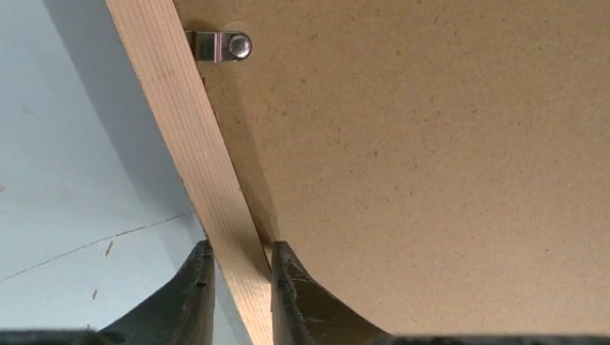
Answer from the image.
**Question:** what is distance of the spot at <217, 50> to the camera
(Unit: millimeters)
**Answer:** I'd estimate 125 millimeters.

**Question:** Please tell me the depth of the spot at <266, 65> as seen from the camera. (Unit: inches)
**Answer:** Somewhere near 5.2 inches.

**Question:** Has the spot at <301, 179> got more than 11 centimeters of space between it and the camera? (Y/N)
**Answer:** Y

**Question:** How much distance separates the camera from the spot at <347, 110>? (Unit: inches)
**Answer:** Around 5.8 inches.

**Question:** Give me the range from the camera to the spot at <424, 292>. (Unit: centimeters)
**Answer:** 18.5 centimeters or so.

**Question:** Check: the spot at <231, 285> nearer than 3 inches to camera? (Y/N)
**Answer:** N

